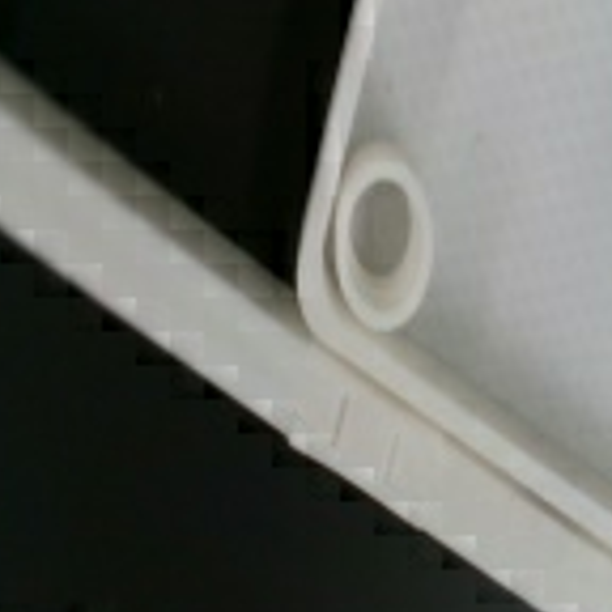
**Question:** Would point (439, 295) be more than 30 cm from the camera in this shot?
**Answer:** no

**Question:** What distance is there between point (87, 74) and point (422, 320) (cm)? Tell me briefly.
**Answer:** I get 13.4 cm.

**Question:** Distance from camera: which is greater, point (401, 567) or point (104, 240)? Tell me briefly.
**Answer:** Point (401, 567) is further.

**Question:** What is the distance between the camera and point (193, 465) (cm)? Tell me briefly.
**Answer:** The camera is 27.1 cm from point (193, 465).

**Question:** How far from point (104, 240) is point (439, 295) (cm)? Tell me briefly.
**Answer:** About 12.1 cm, straight-line.

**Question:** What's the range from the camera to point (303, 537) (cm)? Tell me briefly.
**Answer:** Point (303, 537) sits about 27.4 cm away.

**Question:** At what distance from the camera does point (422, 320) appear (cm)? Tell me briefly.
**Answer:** Depth: 25.6 cm.

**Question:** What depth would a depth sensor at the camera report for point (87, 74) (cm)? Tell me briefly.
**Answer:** It's about 24.9 cm away.

